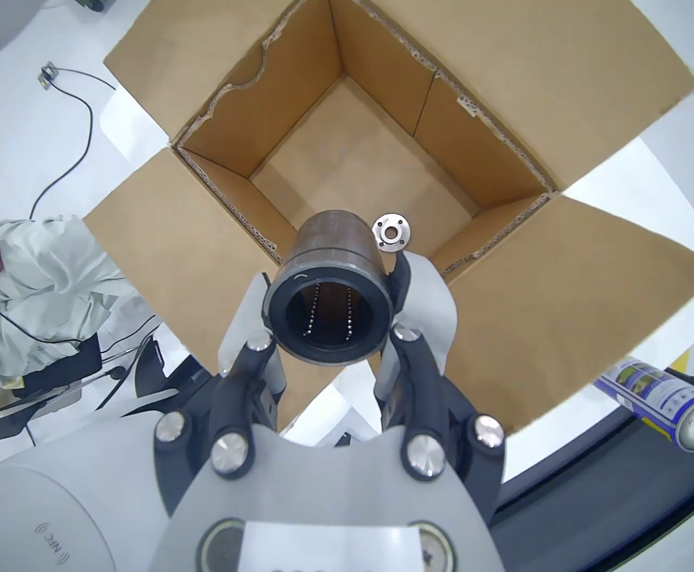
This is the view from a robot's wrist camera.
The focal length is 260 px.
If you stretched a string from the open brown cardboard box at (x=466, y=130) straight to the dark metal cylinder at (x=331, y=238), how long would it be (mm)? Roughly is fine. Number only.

235

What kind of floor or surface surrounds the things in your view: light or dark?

A light, whitish surface

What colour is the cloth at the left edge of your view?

The cloth is white or very light grey.

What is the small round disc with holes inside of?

The open cardboard box

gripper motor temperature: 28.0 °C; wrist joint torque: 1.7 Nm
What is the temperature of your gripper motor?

28.0 °C

